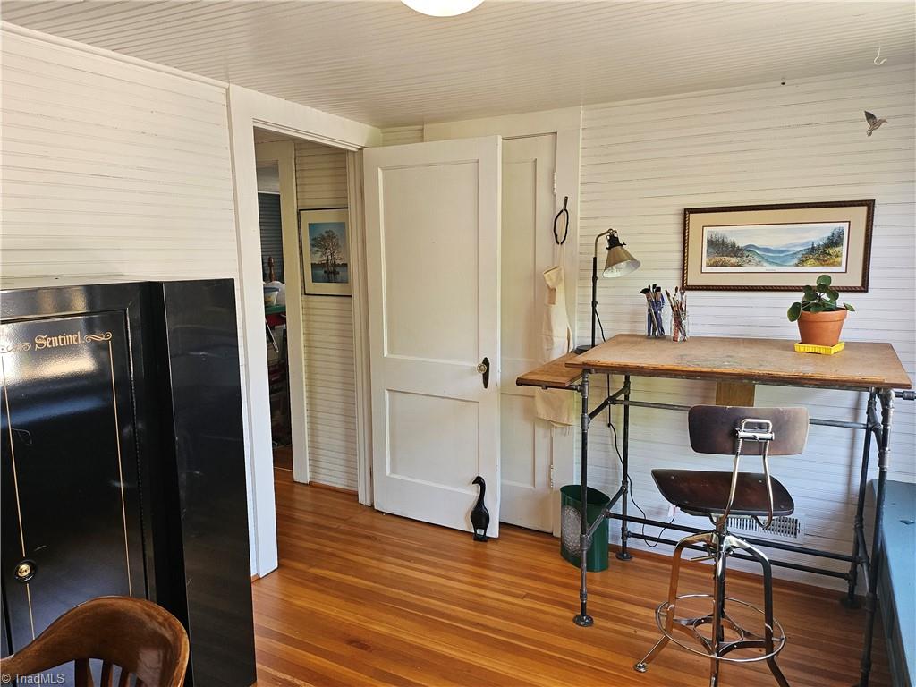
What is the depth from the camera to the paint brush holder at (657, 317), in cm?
284.9
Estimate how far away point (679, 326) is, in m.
2.71
